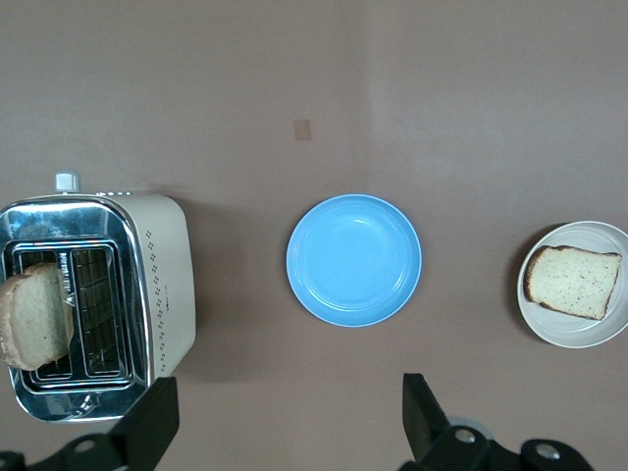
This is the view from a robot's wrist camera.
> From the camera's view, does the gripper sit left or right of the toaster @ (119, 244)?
right
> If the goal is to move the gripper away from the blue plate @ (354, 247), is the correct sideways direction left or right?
left
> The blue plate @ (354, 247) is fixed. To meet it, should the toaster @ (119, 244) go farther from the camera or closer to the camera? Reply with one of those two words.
farther
